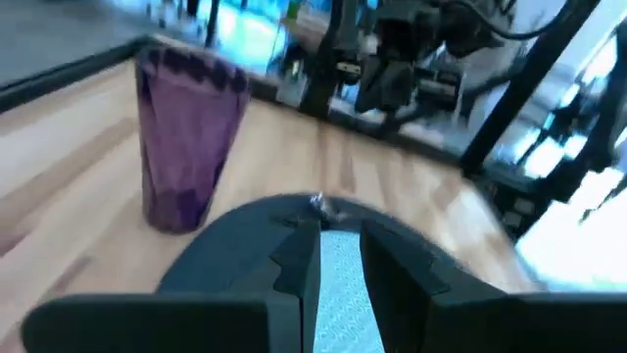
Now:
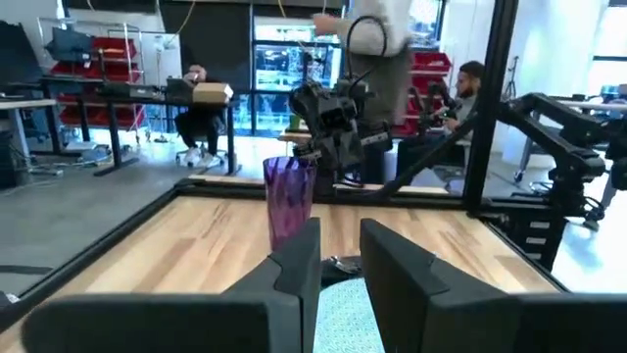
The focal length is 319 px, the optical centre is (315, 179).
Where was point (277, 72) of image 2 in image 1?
out of view
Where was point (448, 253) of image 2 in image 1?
[437, 217]
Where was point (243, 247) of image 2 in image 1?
hidden
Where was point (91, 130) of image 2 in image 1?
out of view
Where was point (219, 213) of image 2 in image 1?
hidden
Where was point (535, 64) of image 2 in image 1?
hidden
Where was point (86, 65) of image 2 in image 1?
out of view
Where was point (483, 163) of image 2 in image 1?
[503, 127]
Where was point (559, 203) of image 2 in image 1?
[554, 190]
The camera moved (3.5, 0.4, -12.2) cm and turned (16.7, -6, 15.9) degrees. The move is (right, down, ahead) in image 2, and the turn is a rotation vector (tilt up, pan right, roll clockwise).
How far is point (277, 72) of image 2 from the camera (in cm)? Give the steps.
In image 1: out of view, so can't triangulate
Estimated depth: about 360.9 cm
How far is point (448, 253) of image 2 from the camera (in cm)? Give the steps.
In image 1: (437, 217)
Lens distortion: small
With the camera's turn undone = (437, 217) rotated by (-16.7, 6, -15.9) degrees = (507, 275)
Parallax in x = 507 - 448 = 59 px
Pixels from centre = 507 - 315 = 192 px
Depth = (focal length * move right - pixels from centre * move ahead) / parallax = (319 * 3.5 - 192 * (-12.2)) / 59 = (1116.5 - (-2342.4)) / 59 = 3458.9 / 59 = 58.6 cm
